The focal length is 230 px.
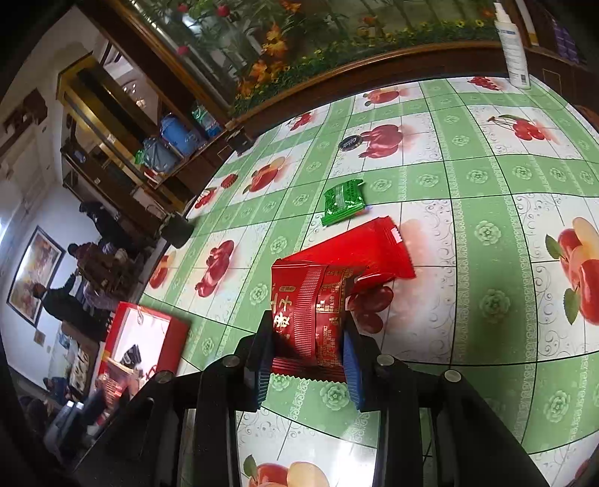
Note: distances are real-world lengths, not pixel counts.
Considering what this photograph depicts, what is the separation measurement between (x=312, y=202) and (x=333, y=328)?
0.595 feet

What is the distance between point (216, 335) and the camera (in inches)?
8.54

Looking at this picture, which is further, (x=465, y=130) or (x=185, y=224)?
(x=185, y=224)

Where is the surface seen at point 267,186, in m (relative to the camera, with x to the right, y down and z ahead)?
(-0.059, -0.111, 0.341)

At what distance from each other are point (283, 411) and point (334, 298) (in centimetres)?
10.2

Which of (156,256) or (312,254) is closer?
(312,254)

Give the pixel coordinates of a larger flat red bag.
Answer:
(370, 250)

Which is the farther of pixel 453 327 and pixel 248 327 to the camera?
pixel 248 327

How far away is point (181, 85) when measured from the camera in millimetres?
1057

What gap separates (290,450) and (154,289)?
38.8 centimetres

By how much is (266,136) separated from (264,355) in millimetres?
560

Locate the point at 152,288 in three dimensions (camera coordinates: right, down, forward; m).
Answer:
(-0.301, 0.060, 0.379)

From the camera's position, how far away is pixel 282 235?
25.0cm

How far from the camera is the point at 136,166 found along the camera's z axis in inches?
61.25

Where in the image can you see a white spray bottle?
[511, 48]

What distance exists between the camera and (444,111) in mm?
232

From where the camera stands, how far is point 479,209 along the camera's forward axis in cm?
14.3

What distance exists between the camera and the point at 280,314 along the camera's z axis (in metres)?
0.108

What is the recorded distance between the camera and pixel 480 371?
0.300 feet

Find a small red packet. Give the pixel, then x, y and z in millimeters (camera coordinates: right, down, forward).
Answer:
(311, 303), at (3, 21, 106)

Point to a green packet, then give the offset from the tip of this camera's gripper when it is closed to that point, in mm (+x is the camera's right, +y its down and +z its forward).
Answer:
[344, 201], offset (35, -89, 77)
